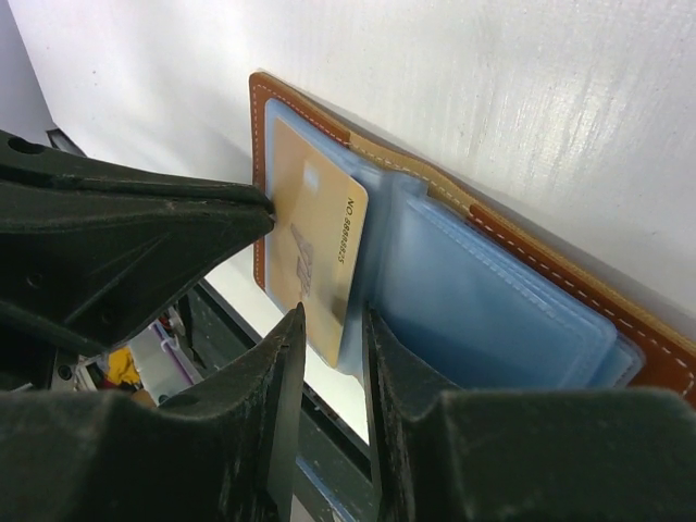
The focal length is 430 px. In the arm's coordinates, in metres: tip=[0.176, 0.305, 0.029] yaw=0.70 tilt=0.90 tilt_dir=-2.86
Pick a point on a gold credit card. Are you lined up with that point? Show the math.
Gold credit card: pixel (312, 244)
Spot straight below the gripper: (341, 315)
Gap right in the picture: about -0.017 m
Gap up in the picture: about 0.022 m
Picture right, in the arm's axes = (cos(yaw), sin(yaw)) = (cos(0.70), sin(0.70)) = (0.765, 0.644)
Picture up, in the arm's axes = (-sin(yaw), cos(yaw)) = (-0.644, 0.765)
Move = gap right * picture right + gap up * picture up = -0.017 * (0.765, 0.644) + 0.022 * (-0.644, 0.765) = (-0.027, 0.006) m
Goal = tip + move = (0.176, 0.305) + (-0.027, 0.006) = (0.149, 0.311) m
Distance to move = sqrt((-0.027)^2 + 0.006^2) = 0.028 m
Lined up (within 0.02 m)? 0.028 >= 0.02, so no
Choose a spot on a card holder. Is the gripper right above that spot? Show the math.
Card holder: pixel (476, 314)
Spot straight below the gripper: (341, 315)
Gap right in the picture: about 0.051 m
Gap up in the picture: about 0.030 m
Picture right, in the arm's axes = (cos(yaw), sin(yaw)) = (cos(0.70), sin(0.70)) = (0.765, 0.644)
Picture up, in the arm's axes = (-sin(yaw), cos(yaw)) = (-0.644, 0.765)
Move = gap right * picture right + gap up * picture up = 0.051 * (0.765, 0.644) + 0.030 * (-0.644, 0.765) = (0.020, 0.056) m
Goal = tip + move = (0.176, 0.305) + (0.020, 0.056) = (0.196, 0.361) m
Distance to move = sqrt(0.020^2 + 0.056^2) = 0.059 m
Lined up (within 0.02 m)? 0.059 >= 0.02, so no
